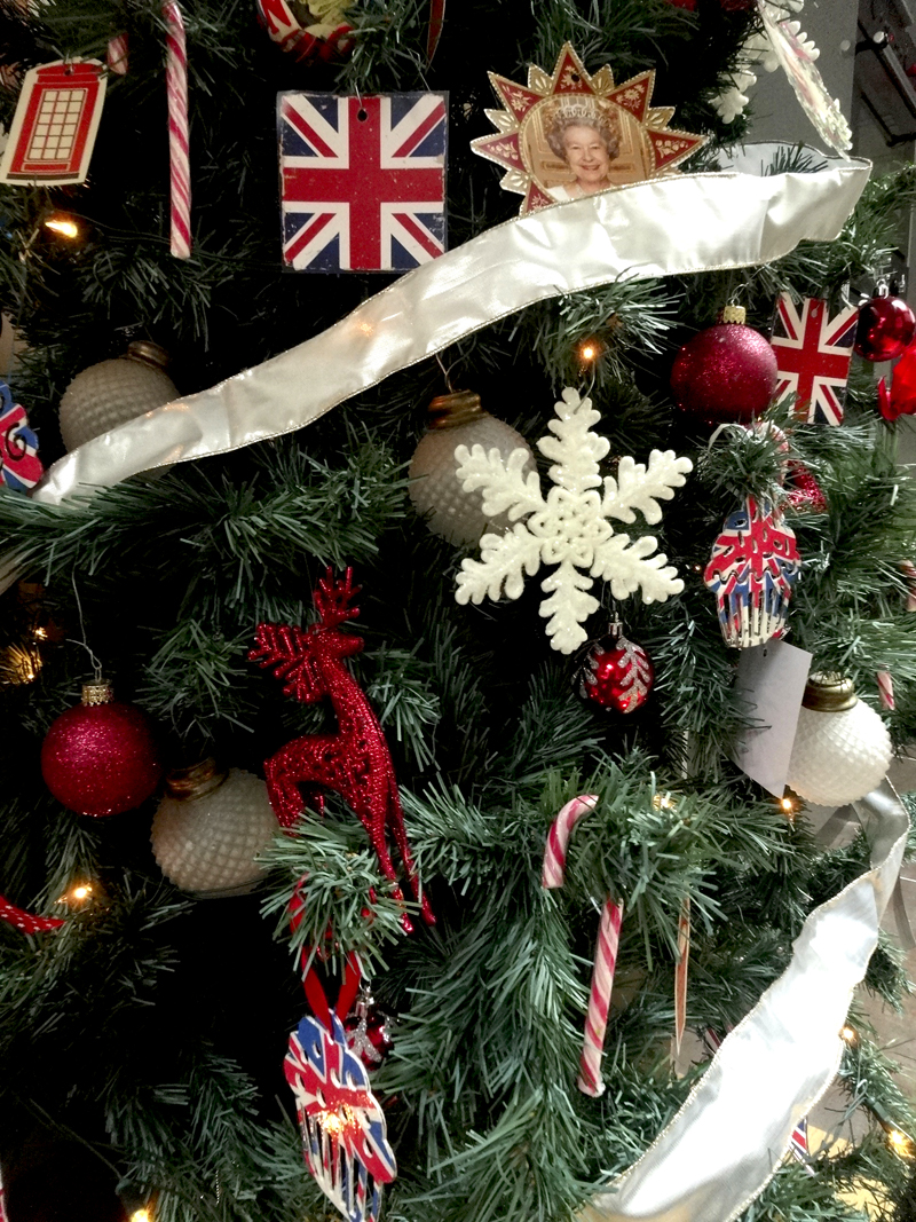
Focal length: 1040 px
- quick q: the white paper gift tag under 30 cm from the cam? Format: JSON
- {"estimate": false}
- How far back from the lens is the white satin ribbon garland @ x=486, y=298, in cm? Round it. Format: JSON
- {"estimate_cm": 51}
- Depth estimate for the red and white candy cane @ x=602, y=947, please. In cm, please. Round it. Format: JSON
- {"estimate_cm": 49}
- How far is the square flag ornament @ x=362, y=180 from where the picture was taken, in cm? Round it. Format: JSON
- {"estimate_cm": 52}
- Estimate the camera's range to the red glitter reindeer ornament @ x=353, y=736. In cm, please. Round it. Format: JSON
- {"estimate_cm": 49}
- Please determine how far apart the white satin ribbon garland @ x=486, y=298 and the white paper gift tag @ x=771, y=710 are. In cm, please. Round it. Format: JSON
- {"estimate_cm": 29}
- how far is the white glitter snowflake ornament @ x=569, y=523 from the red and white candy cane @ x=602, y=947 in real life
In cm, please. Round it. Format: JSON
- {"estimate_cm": 20}
